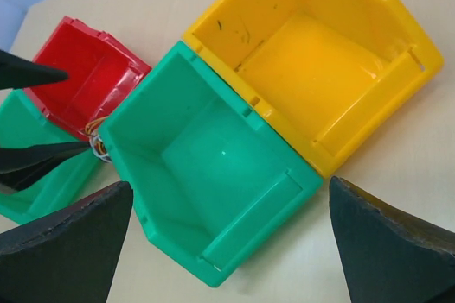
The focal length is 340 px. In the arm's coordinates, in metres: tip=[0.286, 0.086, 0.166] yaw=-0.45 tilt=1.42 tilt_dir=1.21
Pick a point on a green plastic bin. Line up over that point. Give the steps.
Green plastic bin: pixel (217, 181)
Spot straight below the gripper: (331, 250)
Gap right in the image ≈ -0.100 m
Gap up in the image ≈ 0.075 m
Image right, in the arm's axes = (cos(yaw), sin(yaw)) = (cos(-0.45), sin(-0.45)) = (0.900, -0.435)
Image up, in the arm's axes = (-sin(yaw), cos(yaw)) = (0.435, 0.900)
Move = gap right * image right + gap up * image up = -0.100 * (0.900, -0.435) + 0.075 * (0.435, 0.900) = (-0.057, 0.111) m
New position = tip + move = (0.286, 0.086) + (-0.057, 0.111) = (0.229, 0.197) m
Distance to move = sqrt((-0.057)^2 + 0.111^2) = 0.125 m
Lined up to begin with (within 0.02 m)? 0.125 >= 0.02, so no
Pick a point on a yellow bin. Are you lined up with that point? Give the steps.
Yellow bin: pixel (315, 43)
Spot straight below the gripper: (331, 250)
Gap right in the image ≈ 0.018 m (as if seen from straight overhead; perspective puts the point's pixel left of the landing spot)
Gap up in the image ≈ 0.186 m
Image right, in the arm's axes = (cos(yaw), sin(yaw)) = (cos(-0.45), sin(-0.45)) = (0.900, -0.435)
Image up, in the arm's axes = (-sin(yaw), cos(yaw)) = (0.435, 0.900)
Move = gap right * image right + gap up * image up = 0.018 * (0.900, -0.435) + 0.186 * (0.435, 0.900) = (0.097, 0.160) m
New position = tip + move = (0.286, 0.086) + (0.097, 0.160) = (0.383, 0.246) m
Distance to move = sqrt(0.097^2 + 0.160^2) = 0.187 m
Lined up (within 0.02 m)? 0.187 >= 0.02, so no
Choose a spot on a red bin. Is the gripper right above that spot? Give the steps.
Red bin: pixel (104, 71)
Spot straight below the gripper: (331, 250)
Gap right in the image ≈ -0.306 m
Gap up in the image ≈ 0.301 m
Image right, in the arm's axes = (cos(yaw), sin(yaw)) = (cos(-0.45), sin(-0.45)) = (0.900, -0.435)
Image up, in the arm's axes = (-sin(yaw), cos(yaw)) = (0.435, 0.900)
Move = gap right * image right + gap up * image up = -0.306 * (0.900, -0.435) + 0.301 * (0.435, 0.900) = (-0.144, 0.404) m
New position = tip + move = (0.286, 0.086) + (-0.144, 0.404) = (0.142, 0.490) m
Distance to move = sqrt((-0.144)^2 + 0.404^2) = 0.429 m
Lined up (within 0.02 m)? 0.429 >= 0.02, so no
